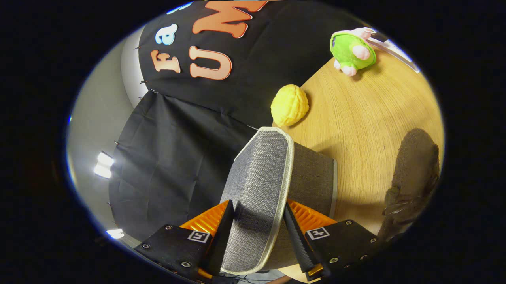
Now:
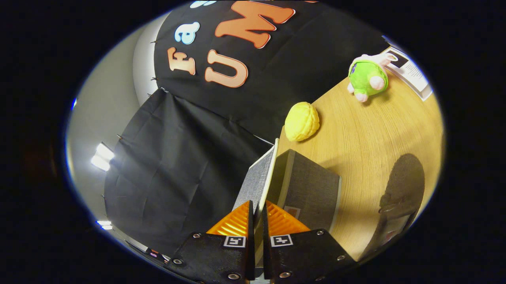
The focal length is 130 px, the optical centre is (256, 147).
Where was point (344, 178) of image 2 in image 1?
[340, 163]
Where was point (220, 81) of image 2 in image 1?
[206, 75]
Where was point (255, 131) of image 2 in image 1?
[247, 121]
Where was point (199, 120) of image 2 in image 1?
[191, 117]
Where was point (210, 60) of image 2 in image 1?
[192, 56]
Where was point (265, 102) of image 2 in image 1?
[253, 91]
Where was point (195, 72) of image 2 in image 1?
[180, 70]
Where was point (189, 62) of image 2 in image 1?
[173, 61]
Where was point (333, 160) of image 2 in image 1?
[326, 142]
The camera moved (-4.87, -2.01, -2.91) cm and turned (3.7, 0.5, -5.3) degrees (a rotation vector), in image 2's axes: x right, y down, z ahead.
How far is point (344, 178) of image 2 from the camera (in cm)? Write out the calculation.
Match in image 1: (340, 163)
Lens distortion: too large to triangulate
Depth ≈ 26.1 cm
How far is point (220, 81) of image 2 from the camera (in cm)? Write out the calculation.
Match in image 1: (206, 75)
Lens distortion: too large to triangulate
Depth ≈ 75.5 cm
